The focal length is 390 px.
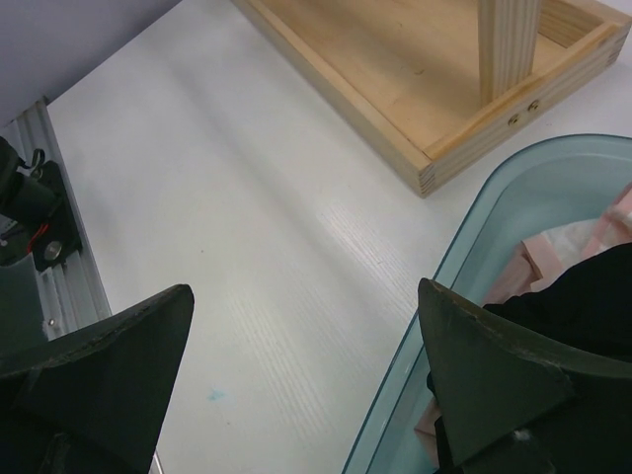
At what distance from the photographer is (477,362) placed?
0.09m

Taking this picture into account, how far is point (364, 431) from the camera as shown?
0.809 ft

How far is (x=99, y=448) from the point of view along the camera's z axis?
85mm

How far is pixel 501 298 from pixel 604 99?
243 millimetres

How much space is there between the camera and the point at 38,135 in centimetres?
67.9

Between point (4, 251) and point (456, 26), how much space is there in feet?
2.31

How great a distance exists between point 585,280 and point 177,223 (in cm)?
42.8

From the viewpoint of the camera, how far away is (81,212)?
0.56 meters

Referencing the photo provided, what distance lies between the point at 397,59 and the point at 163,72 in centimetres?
38.8

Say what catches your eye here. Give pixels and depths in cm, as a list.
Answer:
- blue basin (494, 197): 28.4 cm

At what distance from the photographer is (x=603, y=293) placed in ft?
0.72

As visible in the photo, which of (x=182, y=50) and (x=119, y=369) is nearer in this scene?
(x=119, y=369)

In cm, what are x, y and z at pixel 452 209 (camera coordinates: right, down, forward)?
(13.2, -2.9, 38.2)

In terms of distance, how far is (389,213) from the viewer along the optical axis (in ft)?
1.32

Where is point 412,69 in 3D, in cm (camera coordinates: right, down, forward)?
(11.3, -20.4, 46.5)

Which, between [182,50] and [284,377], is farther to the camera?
[182,50]

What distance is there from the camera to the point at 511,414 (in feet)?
0.26

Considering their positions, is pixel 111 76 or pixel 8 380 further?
pixel 111 76
